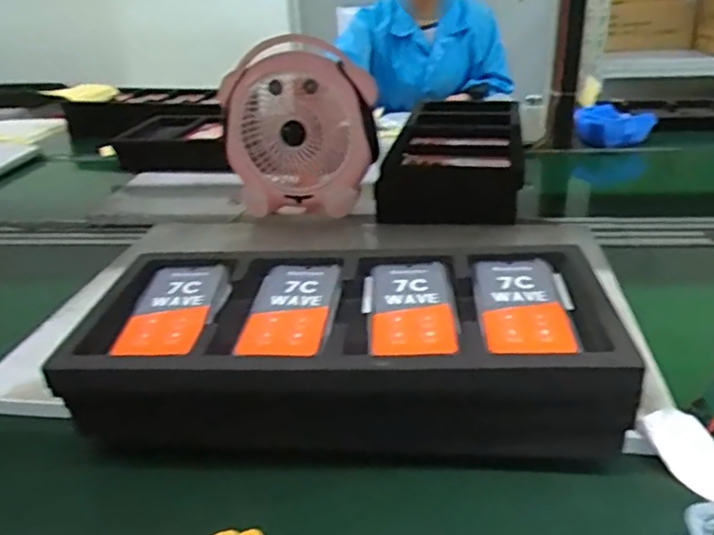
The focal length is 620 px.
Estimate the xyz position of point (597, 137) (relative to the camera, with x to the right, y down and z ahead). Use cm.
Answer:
(53.3, -28.9, 138.4)

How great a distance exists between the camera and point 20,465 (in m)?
0.56

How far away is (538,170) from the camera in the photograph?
1.39 meters

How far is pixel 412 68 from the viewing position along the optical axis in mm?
1715

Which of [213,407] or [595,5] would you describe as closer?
[213,407]

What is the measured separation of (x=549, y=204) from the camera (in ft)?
4.62

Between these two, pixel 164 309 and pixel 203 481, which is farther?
pixel 164 309

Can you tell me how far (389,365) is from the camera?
1.630ft

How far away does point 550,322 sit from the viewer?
554 mm

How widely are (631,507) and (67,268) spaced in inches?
34.38

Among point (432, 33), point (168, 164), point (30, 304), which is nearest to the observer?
point (30, 304)

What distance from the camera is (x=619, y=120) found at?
1350 mm

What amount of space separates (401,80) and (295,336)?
1.33 metres

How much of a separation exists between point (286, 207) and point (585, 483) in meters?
0.66

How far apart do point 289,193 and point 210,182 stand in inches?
11.22

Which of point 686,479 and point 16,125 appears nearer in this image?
point 686,479

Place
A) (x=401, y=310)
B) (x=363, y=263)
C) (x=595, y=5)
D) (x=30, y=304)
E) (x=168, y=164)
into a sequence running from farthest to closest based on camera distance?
(x=595, y=5), (x=168, y=164), (x=30, y=304), (x=363, y=263), (x=401, y=310)

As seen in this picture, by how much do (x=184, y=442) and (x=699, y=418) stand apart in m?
0.45

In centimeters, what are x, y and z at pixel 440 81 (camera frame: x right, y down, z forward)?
(23.1, -51.8, 173.4)

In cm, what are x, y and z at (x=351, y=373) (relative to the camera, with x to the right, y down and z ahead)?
(-0.4, 8.4, 49.3)

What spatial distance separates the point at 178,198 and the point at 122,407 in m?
0.79

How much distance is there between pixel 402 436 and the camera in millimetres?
538

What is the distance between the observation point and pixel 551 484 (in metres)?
0.52
